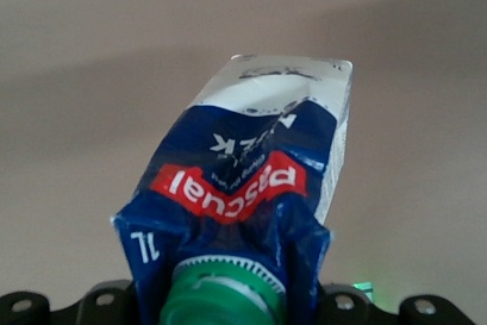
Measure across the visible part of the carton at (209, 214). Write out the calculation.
Real size ≈ 5.2 cm
Edges: (126, 204), (328, 230)
Apparent size = sqrt((328 - 126)^2 + (230 - 204)^2) = 204 px
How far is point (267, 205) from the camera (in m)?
0.121
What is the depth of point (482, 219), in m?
0.618
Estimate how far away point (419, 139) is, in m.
0.550
